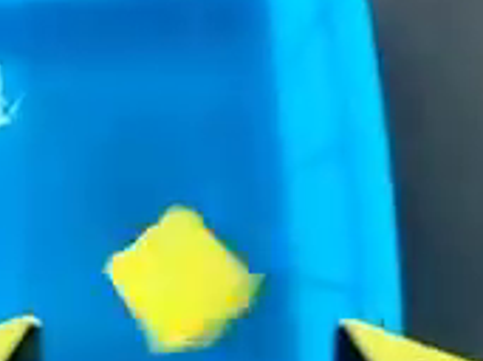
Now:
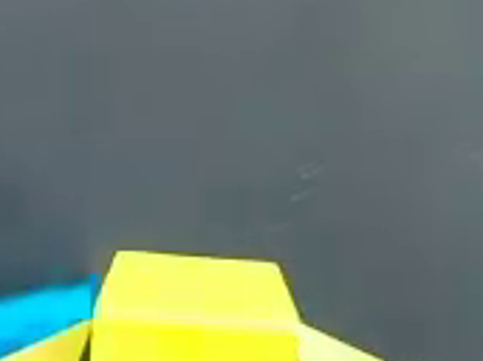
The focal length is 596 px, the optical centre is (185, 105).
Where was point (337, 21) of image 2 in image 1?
out of view
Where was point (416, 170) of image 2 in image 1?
out of view
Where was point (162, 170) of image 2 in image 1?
out of view
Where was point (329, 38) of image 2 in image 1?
out of view
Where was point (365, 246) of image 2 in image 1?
out of view
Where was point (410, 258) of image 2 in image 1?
out of view
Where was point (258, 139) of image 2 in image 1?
out of view
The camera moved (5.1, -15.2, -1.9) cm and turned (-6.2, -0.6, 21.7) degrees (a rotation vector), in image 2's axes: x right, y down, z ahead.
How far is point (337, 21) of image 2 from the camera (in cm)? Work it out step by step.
In image 1: out of view, so can't triangulate
Depth by eye ≈ 23.7 cm
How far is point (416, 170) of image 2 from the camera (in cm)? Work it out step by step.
In image 1: out of view, so can't triangulate
Depth by eye ≈ 22.8 cm
